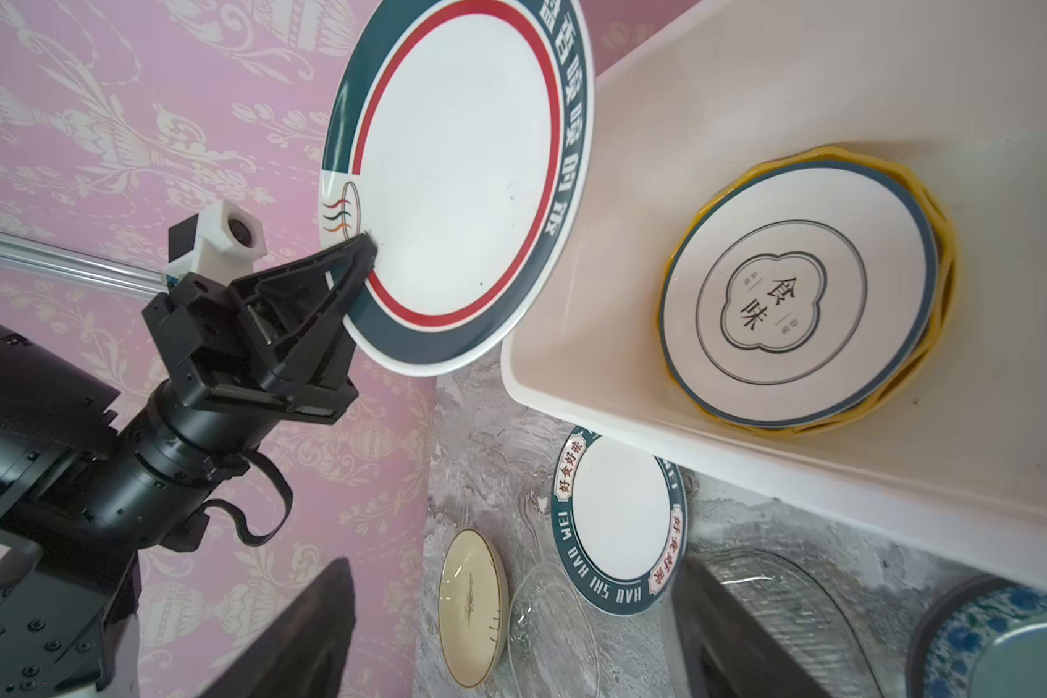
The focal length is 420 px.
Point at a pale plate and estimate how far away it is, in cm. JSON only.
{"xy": [797, 299], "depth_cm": 29.4}
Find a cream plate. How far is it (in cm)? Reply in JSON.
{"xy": [472, 597], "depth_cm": 61.6}
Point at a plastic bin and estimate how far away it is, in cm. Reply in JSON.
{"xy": [946, 78], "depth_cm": 21.6}
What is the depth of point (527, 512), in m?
0.558
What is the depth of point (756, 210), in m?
0.327
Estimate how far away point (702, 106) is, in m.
0.275
